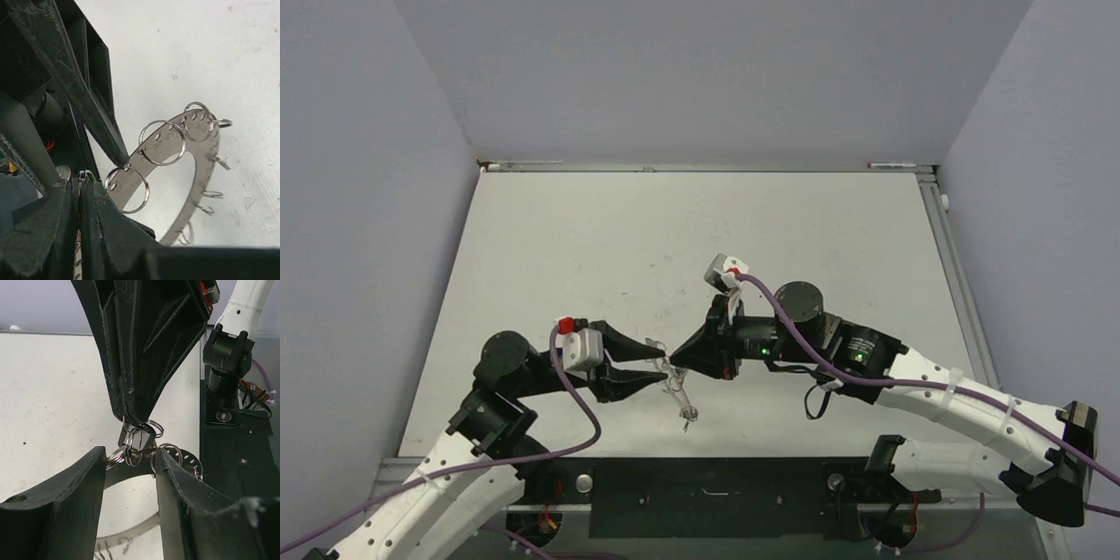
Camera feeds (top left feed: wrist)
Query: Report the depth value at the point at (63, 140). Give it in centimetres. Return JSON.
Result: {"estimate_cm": 49.8}
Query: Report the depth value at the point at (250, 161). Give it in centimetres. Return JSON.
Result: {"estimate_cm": 41.9}
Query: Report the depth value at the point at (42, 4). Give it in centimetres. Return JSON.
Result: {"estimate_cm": 14.7}
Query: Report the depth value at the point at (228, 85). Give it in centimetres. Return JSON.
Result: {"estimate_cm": 46.7}
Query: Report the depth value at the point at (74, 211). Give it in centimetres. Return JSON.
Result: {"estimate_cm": 12.3}
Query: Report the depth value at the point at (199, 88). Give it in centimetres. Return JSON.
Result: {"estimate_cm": 47.6}
